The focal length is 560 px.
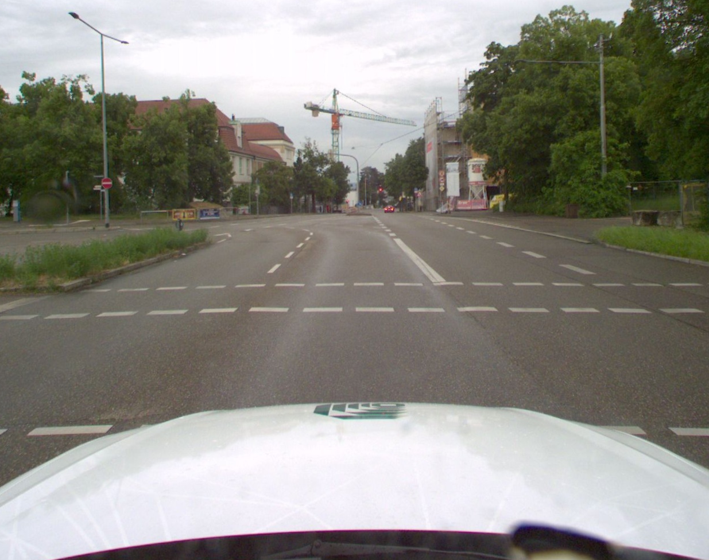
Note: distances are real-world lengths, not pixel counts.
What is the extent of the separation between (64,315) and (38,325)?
0.51 meters

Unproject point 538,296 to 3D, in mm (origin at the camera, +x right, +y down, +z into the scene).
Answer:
(2778, 221, 8550)

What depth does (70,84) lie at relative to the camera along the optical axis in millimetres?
48974

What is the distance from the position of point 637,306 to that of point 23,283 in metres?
10.1

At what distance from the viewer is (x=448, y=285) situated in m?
9.47

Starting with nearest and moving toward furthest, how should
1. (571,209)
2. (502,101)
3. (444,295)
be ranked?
(444,295) → (571,209) → (502,101)

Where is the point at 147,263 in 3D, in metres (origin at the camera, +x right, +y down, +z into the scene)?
(-5.10, -0.44, 13.80)

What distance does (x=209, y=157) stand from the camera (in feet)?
186

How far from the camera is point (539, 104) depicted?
36018 mm

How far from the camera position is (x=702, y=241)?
43.3ft

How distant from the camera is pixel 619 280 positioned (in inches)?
400

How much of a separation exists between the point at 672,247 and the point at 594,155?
21.5 meters

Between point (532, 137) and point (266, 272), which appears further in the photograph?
point (532, 137)

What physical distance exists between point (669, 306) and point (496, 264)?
4.80 meters

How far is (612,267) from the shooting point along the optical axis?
12.0 metres

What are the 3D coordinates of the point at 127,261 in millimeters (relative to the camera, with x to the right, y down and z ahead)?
(-5441, -473, 13388)

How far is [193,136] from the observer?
169 feet

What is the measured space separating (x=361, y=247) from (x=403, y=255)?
2.43 m

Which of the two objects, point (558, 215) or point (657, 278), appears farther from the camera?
point (558, 215)

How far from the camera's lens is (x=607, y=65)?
36.1m

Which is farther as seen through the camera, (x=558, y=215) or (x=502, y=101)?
(x=502, y=101)

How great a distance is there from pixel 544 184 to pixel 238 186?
129 ft

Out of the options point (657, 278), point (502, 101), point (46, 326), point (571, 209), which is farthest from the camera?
point (502, 101)
